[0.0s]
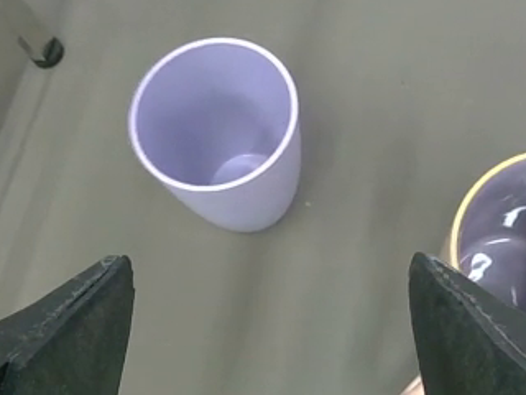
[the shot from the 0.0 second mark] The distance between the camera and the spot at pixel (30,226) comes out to 0.407 m.
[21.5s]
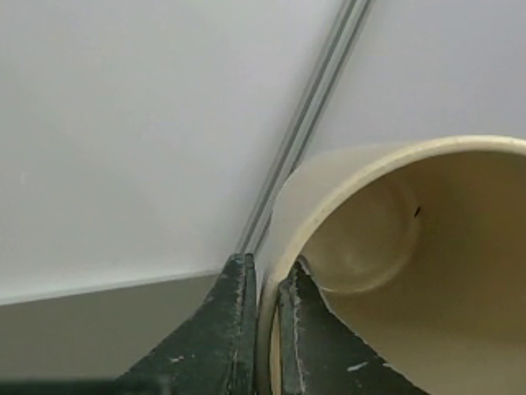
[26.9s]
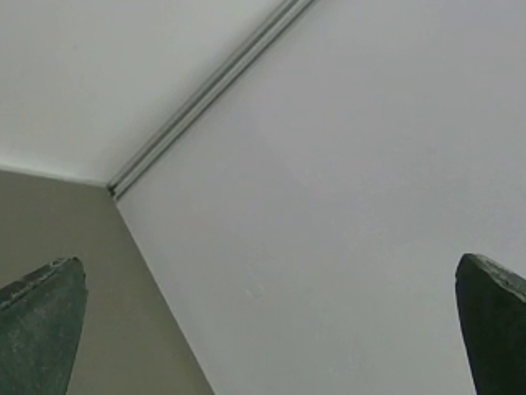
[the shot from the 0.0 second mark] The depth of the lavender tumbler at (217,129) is 0.371 m.
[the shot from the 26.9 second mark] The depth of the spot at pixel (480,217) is 0.884 m.
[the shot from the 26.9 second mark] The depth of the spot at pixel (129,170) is 1.221 m.
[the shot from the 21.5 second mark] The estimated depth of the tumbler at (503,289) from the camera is 0.177 m.
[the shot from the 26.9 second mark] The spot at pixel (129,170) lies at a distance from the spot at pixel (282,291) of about 0.393 m.
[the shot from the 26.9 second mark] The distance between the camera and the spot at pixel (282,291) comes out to 1.042 m.
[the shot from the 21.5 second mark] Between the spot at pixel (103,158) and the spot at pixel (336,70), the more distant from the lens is the spot at pixel (336,70).
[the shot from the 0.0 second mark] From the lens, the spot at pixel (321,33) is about 0.424 m away.
